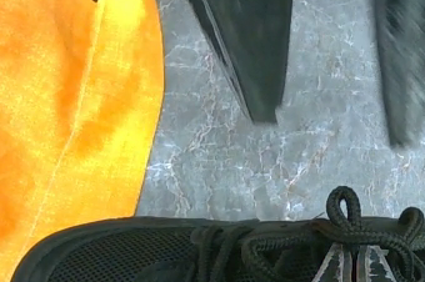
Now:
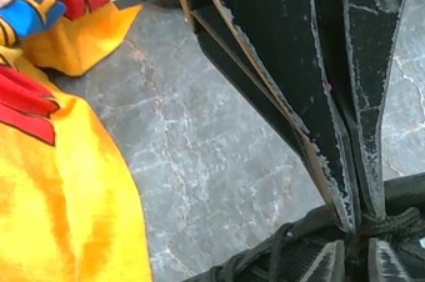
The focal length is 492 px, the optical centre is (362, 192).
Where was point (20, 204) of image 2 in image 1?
[33, 51]
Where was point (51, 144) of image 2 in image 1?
out of view
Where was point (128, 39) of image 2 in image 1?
out of view
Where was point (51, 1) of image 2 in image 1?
out of view
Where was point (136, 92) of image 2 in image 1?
out of view
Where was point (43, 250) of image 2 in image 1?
[39, 111]
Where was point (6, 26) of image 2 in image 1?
out of view
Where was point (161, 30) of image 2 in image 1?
out of view
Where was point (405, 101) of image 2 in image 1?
out of view
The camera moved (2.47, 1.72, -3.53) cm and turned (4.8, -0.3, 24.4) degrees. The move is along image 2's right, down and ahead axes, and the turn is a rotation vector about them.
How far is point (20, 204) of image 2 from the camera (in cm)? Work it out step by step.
Match in image 1: (33, 51)
Lens distortion: too large to triangulate
Estimated depth: about 29.1 cm
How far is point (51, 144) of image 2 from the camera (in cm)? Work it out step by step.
Match in image 1: out of view, so can't triangulate
Estimated depth: about 33.7 cm
